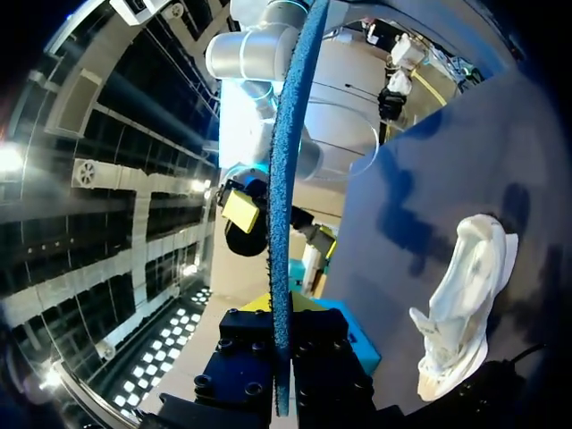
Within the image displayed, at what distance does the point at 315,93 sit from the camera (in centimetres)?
193.7

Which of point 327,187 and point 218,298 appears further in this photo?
point 218,298

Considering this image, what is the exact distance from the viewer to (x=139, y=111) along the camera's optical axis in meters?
3.073

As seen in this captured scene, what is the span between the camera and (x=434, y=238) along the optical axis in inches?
12.06

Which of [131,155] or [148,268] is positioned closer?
[131,155]

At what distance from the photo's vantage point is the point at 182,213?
234.17 inches

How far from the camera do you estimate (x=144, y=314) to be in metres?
4.305

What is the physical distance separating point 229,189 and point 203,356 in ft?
7.758

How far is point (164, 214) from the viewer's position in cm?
508.0

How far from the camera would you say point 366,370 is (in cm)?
33.3

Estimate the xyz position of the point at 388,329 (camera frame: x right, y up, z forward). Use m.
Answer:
(0.262, -0.278, 0.364)

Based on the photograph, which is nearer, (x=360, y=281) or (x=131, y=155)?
(x=360, y=281)

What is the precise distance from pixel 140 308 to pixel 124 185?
3794 mm

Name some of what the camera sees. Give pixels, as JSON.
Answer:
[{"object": "insole", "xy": [286, 178]}]

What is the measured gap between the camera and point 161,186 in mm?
4742

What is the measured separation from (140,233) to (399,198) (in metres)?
5.778

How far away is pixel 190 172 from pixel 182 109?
88.31 inches

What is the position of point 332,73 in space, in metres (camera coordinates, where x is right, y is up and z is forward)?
(0.613, 1.870, 1.848)
